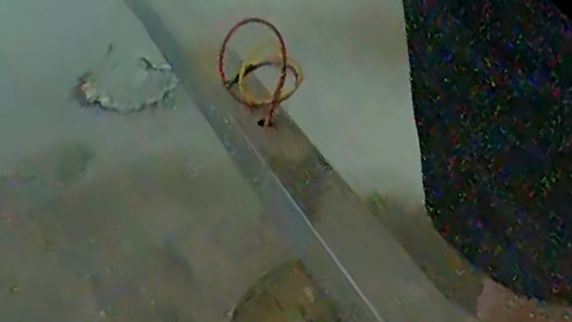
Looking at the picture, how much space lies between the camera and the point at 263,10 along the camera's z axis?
17.24 inches

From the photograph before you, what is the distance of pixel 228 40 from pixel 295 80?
0.07 meters

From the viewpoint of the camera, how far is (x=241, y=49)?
47.1cm

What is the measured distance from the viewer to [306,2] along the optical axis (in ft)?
1.54

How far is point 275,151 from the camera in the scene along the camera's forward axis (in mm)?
496

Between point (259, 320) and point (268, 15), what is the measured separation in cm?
23.0

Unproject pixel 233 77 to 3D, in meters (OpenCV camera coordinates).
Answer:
(-0.044, -0.071, 0.481)

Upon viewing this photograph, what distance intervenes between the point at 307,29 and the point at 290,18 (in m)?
0.02

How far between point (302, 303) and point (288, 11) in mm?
227

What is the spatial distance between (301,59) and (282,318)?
0.713 feet

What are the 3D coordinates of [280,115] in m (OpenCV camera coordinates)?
(-0.005, -0.039, 0.490)

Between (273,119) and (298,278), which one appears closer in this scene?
(298,278)

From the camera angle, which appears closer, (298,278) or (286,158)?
(298,278)

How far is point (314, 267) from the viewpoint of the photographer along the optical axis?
0.42 metres

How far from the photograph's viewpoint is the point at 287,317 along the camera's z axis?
0.40 meters

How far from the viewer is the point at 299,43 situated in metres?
0.48

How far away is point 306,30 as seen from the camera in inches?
18.81

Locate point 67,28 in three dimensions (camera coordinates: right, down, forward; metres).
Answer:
(-0.093, -0.056, 0.243)

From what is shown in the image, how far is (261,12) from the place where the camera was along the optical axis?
17.38 inches
